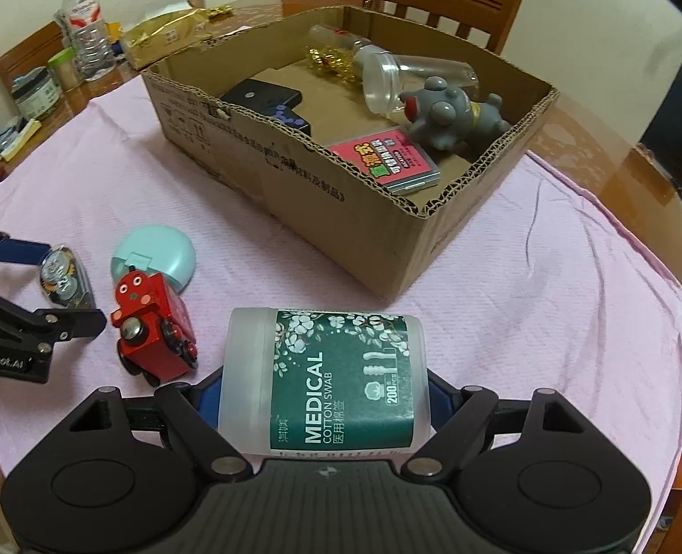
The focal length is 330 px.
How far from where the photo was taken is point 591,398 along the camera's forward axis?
0.505ft

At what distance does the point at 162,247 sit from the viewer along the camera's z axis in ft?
0.57

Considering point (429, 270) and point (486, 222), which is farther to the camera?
point (486, 222)

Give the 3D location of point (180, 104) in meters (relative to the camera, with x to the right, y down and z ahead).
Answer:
(-0.106, -0.118, 0.183)

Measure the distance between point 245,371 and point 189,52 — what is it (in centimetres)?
26.2

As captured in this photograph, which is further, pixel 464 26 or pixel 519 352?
pixel 464 26

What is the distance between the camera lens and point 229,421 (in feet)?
0.33

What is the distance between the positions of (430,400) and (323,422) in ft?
0.13

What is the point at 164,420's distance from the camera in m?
0.07

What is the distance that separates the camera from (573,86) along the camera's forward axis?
1.28 meters

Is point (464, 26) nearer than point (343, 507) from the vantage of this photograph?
No

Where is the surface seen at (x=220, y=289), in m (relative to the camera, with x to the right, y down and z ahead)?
(-0.070, 0.007, 0.185)

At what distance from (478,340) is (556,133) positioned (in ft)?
0.98

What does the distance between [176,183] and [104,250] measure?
0.08 meters

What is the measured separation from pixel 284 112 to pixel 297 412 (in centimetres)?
18.9

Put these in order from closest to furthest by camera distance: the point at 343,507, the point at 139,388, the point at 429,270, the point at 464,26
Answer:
1. the point at 343,507
2. the point at 139,388
3. the point at 429,270
4. the point at 464,26

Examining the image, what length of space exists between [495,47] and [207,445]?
83.7 centimetres

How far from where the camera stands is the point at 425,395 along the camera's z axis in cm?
11.2

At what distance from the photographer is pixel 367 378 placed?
112 mm

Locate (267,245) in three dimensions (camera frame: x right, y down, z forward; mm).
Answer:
(-45, -20, 201)

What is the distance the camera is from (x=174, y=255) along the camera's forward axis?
0.17 meters

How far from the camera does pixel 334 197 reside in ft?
0.47

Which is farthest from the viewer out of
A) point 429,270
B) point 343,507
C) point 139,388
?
point 429,270
